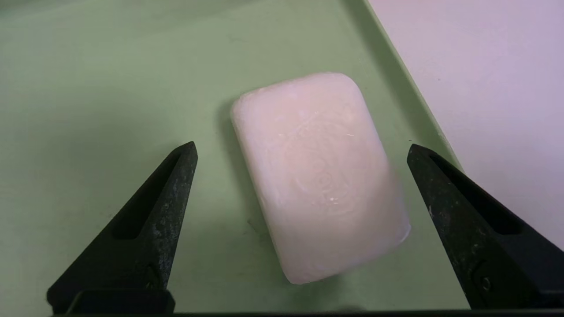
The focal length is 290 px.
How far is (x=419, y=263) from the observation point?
14.6cm

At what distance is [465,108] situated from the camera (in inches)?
6.62

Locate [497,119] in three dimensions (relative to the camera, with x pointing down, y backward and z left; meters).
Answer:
(-0.025, -0.170, -0.130)

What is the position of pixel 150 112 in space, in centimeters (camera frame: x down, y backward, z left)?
(-2.4, -14.3, 6.6)

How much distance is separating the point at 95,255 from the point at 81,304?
0.045 feet

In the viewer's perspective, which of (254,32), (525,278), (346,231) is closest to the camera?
(525,278)

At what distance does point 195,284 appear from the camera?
131 mm

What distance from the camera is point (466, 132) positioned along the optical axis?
6.51 inches

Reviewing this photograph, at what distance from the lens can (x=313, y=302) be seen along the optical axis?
0.136 metres

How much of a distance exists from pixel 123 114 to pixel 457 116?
0.607 feet

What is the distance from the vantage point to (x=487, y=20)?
18.2 cm

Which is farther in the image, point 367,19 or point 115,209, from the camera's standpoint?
point 367,19

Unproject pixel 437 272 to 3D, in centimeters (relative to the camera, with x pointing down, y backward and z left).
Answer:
(5.9, -14.7, -8.1)

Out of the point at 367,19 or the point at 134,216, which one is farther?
the point at 367,19

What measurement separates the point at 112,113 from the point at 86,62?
3.1 centimetres

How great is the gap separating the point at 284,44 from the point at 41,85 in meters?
0.125

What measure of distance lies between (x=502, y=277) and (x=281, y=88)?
0.099m

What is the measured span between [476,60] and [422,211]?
0.104 meters

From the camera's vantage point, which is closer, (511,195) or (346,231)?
(346,231)

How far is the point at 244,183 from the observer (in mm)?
142

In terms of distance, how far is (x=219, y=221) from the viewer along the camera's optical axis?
0.138 m

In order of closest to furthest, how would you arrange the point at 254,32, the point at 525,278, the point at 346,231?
the point at 525,278 < the point at 346,231 < the point at 254,32

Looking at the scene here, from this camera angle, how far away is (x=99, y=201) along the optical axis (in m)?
0.133
